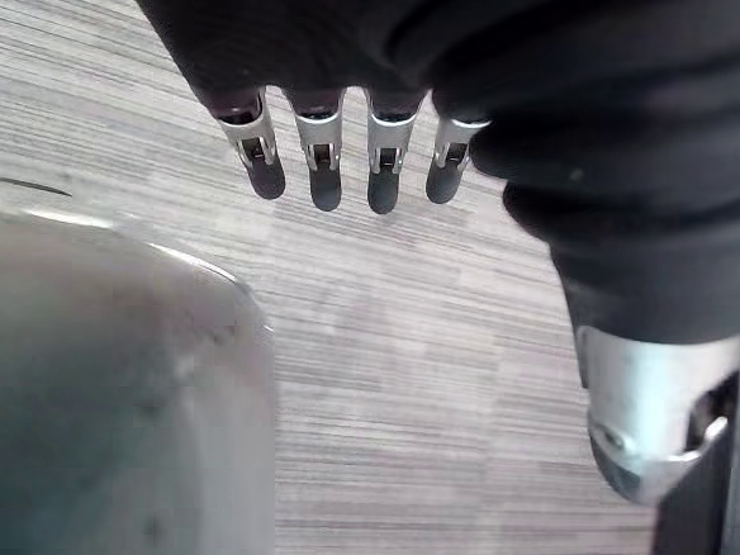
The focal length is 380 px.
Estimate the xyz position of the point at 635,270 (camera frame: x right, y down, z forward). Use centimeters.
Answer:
(4.4, -0.1, 6.4)

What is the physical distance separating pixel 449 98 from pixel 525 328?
719 millimetres

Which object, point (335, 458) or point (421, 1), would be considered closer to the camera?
point (421, 1)

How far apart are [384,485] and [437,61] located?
68.0 centimetres

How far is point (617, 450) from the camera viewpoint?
8.9 cm

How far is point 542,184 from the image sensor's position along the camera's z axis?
6.5 centimetres

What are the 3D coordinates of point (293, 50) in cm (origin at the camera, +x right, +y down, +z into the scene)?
(-1.4, -4.2, 7.4)

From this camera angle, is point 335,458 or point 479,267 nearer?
point 335,458

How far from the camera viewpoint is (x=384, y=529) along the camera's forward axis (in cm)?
61.8

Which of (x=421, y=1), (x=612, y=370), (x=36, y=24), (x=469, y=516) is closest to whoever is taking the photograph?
(x=421, y=1)

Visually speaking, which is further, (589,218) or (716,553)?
(716,553)

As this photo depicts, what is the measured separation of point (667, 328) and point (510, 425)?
70.7cm

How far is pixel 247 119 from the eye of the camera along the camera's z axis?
0.380 feet

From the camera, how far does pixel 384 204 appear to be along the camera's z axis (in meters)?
0.182

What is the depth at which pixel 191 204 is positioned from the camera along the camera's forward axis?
0.567 metres

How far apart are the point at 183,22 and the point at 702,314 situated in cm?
10.3

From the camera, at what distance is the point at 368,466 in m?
0.621

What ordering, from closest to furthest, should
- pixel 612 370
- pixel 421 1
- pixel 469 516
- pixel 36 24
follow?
pixel 421 1 → pixel 612 370 → pixel 36 24 → pixel 469 516

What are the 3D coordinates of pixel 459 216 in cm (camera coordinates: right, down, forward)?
(16.0, -10.9, 69.6)

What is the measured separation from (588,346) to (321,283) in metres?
0.552

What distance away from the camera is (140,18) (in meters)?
0.560

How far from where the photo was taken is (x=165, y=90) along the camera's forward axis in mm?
558

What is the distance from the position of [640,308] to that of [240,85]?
0.093 m
